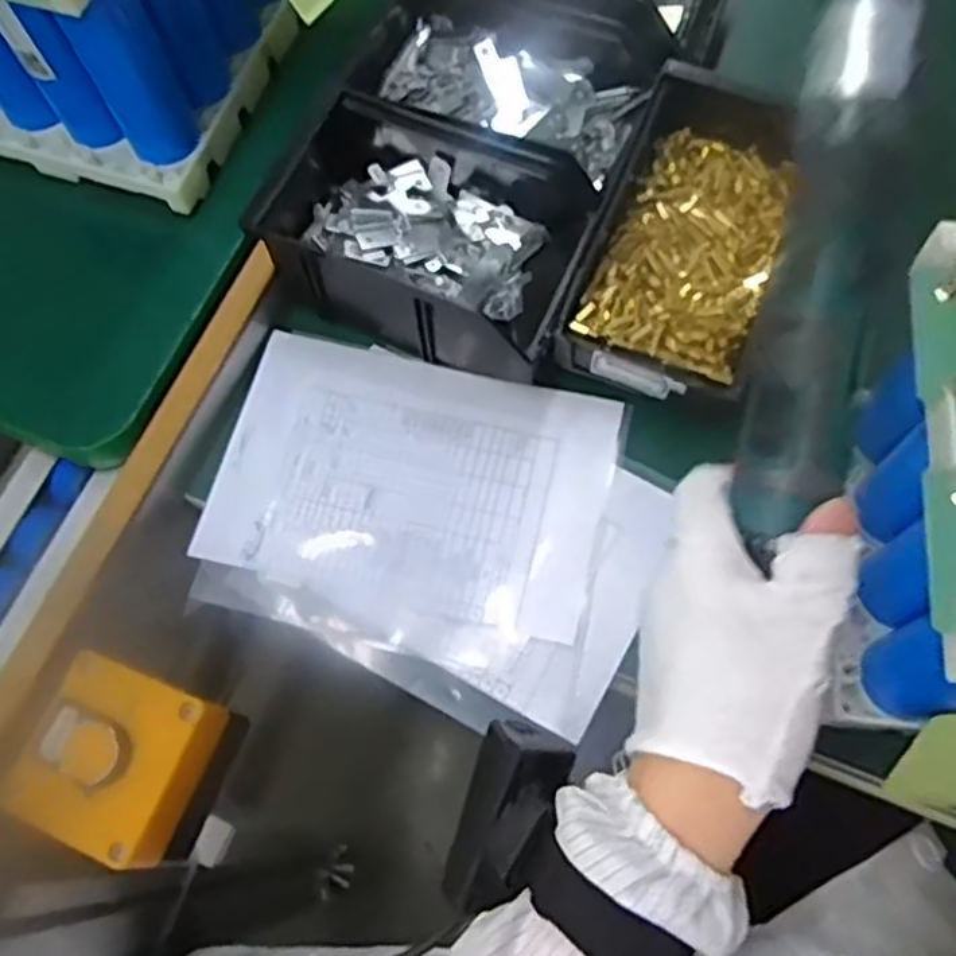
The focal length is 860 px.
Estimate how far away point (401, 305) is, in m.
0.462
